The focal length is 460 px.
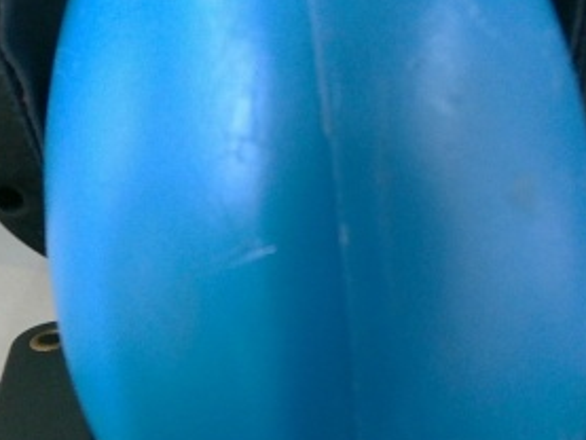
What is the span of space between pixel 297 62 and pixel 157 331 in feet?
0.10

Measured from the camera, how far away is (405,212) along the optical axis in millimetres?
45

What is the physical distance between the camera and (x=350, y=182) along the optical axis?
44 millimetres

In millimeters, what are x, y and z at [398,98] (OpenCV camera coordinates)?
(10, -12, 45)

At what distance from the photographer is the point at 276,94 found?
0.142 ft

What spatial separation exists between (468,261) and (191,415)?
32 mm

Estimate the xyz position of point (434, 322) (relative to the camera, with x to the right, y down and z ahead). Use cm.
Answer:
(1.4, 1.0, 4.7)

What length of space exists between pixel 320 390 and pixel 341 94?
0.095ft

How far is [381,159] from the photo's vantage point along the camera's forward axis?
0.04 metres

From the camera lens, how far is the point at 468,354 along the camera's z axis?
48 millimetres

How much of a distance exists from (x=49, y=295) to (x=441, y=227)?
4.064 feet

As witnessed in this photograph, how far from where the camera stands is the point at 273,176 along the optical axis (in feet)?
0.14

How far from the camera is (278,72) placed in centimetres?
4.3

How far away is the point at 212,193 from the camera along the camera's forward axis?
44 mm

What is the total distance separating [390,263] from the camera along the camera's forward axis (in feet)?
0.15

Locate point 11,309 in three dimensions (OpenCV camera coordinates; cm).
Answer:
(-69.9, 22.4, 107.2)
